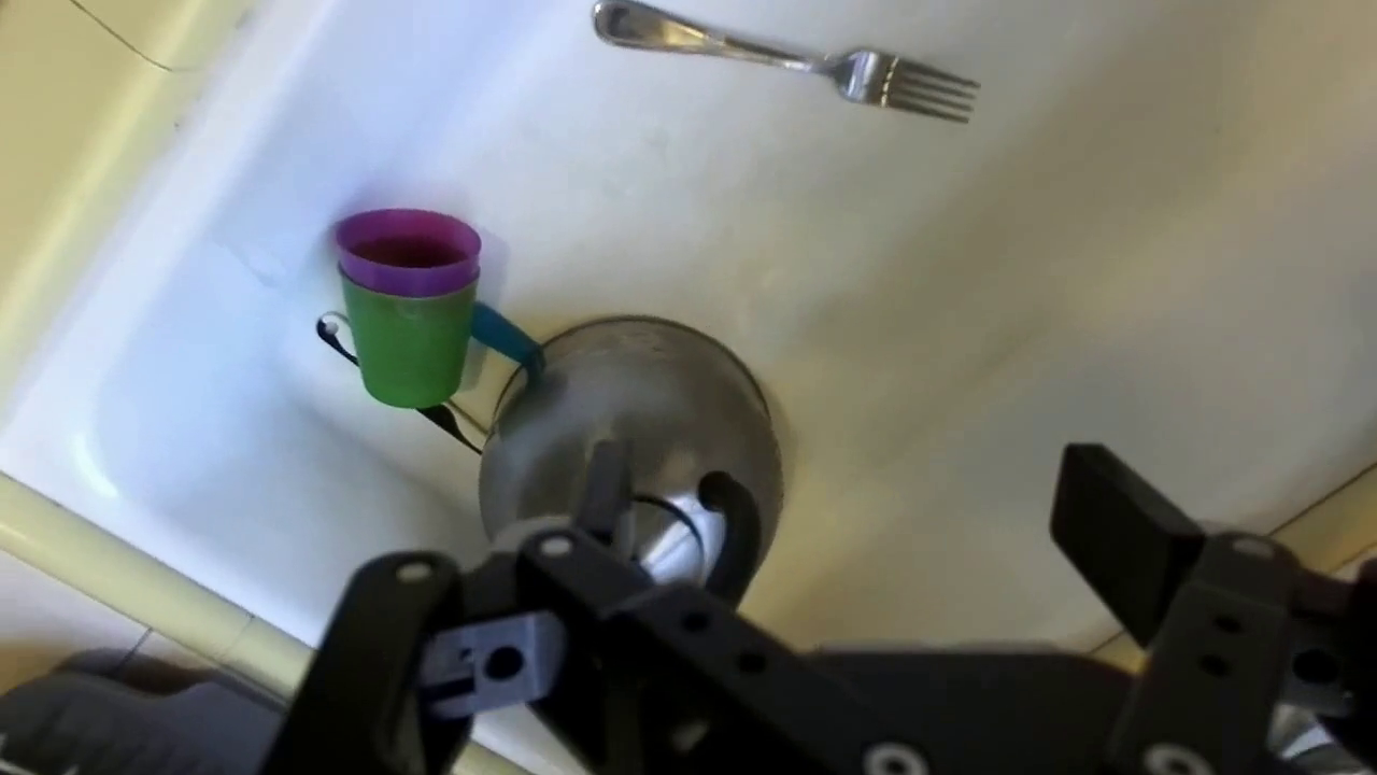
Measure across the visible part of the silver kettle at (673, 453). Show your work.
Physical size ≈ 18.0 cm
Endpoints: (497, 406), (782, 482)
Size in the image = √((782 − 497)² + (482 − 406)²) = 295 px
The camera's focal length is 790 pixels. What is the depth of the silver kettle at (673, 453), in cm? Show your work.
Distance = focal length × physical size ÷ size in the image = 790 × 18.0 ÷ 295 = 48.2 cm
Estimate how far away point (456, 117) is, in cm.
44.6
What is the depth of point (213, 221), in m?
0.343
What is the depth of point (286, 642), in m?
0.426
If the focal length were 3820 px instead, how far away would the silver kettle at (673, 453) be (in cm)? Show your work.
Distance = focal length × physical size ÷ size in the image = 3820 × 18.0 ÷ 295 = 233.1 cm
